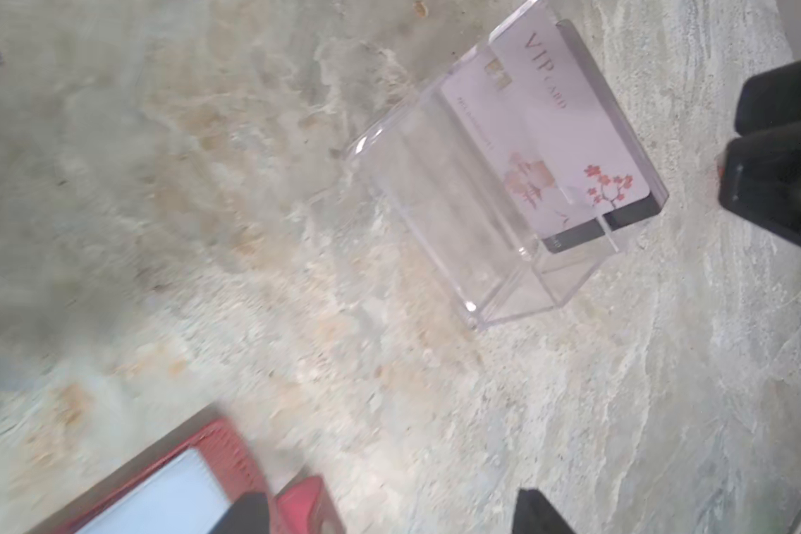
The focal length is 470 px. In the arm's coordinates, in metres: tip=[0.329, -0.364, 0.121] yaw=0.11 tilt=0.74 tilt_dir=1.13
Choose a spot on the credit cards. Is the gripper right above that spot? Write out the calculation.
Credit cards: at (551, 123)
Spot straight below the gripper: (269, 413)
Gap right in the picture ≈ 0.105 m
Gap up in the picture ≈ 0.113 m
Picture right, in the arm's axes = (cos(yaw), sin(yaw)) = (cos(0.11), sin(0.11)) = (0.994, 0.110)
Picture up, in the arm's axes = (-sin(yaw), cos(yaw)) = (-0.110, 0.994)
Move = gap right × picture right + gap up × picture up = 0.105 × (0.994, 0.110) + 0.113 × (-0.110, 0.994) = (0.092, 0.124) m
Goal = tip + move = (0.329, -0.364) + (0.092, 0.124) = (0.421, -0.240) m
Length of the move = √(0.092² + 0.124²) = 0.154 m
Lined up (within 0.02 m)? 0.154 ≥ 0.02, so no
